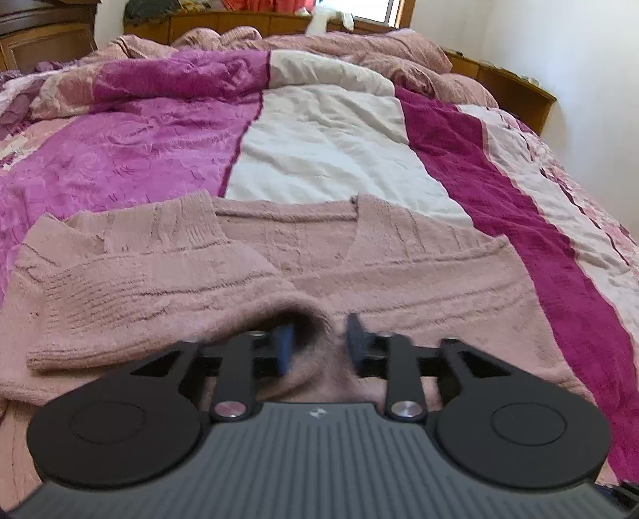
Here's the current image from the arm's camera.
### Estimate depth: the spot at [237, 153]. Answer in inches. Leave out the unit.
14.6

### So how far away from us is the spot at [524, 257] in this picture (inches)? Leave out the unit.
11.5

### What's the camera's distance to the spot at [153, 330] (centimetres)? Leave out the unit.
12.9

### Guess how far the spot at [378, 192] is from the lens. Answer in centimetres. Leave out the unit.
33.5

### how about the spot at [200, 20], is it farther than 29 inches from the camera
yes

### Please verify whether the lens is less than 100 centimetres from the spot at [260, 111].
yes

